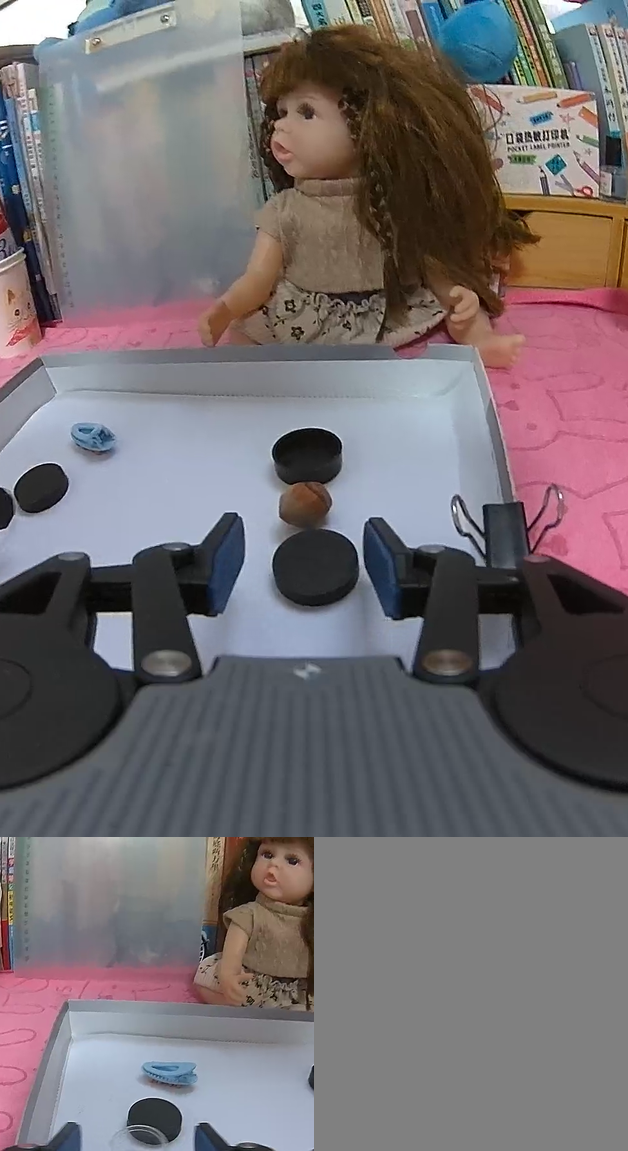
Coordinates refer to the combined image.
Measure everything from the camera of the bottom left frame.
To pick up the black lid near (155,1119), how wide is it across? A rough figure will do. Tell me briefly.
Around 33mm, I'd say.

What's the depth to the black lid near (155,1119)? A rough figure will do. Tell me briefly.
Estimated at 207mm.

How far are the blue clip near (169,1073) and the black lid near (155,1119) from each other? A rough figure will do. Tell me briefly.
42mm

